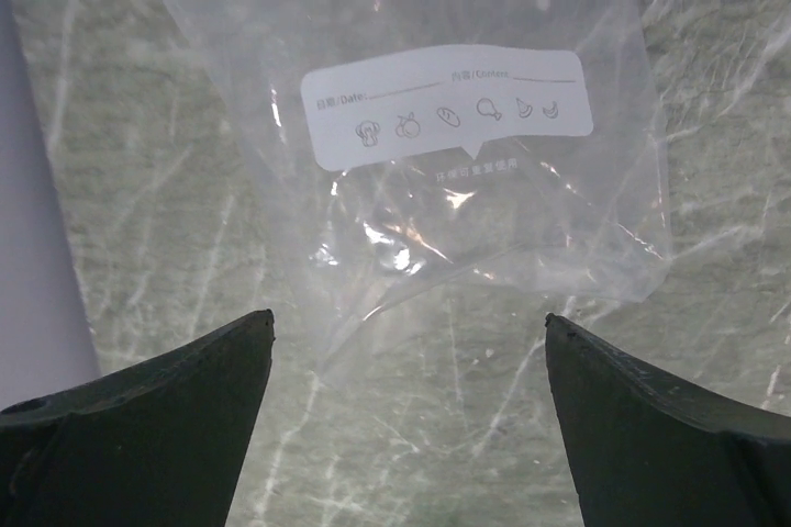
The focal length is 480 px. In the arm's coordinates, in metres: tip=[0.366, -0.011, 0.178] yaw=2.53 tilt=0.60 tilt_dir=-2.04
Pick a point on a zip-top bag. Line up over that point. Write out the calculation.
Zip-top bag: at (478, 210)
Spot straight below the gripper: (443, 221)
Offset right in the image: about 0.022 m
Offset up in the image: about 0.008 m
Image right, in the arm's axes = (cos(yaw), sin(yaw)) = (cos(2.53), sin(2.53)) = (-0.819, 0.574)
Image up, in the arm's axes = (-sin(yaw), cos(yaw)) = (-0.574, -0.819)
Move = offset right * image right + offset up * image up = 0.022 * (-0.819, 0.574) + 0.008 * (-0.574, -0.819) = (-0.023, 0.006) m
New position = tip + move = (0.366, -0.011) + (-0.023, 0.006) = (0.343, -0.005) m
Length of the move = sqrt((-0.023)^2 + 0.006^2) = 0.024 m
Already lined up (within 0.02 m)? 0.024 >= 0.02, so no
